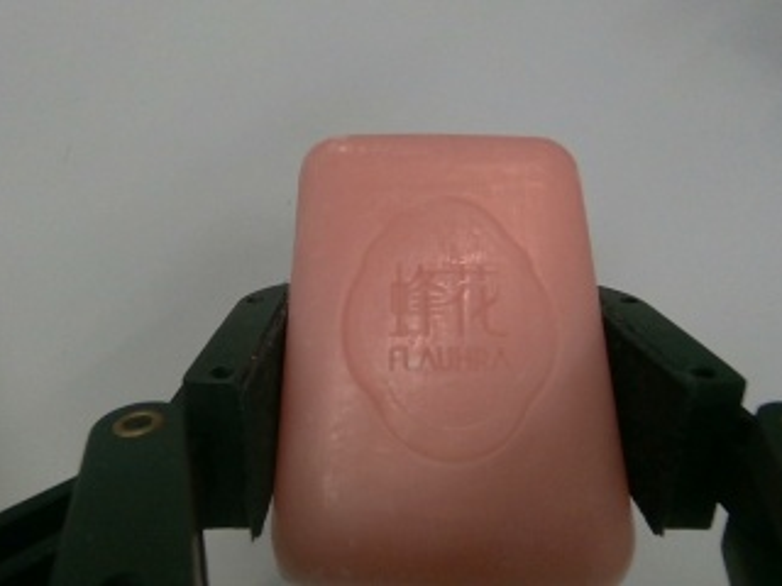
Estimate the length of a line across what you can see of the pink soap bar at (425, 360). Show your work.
Real size ≈ 4.8 cm
Edges: (287, 360), (604, 360)
Size in pixels = 604 - 287 = 317 px
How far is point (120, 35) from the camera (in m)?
0.21
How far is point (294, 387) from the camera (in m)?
0.08
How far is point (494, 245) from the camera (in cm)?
8.3
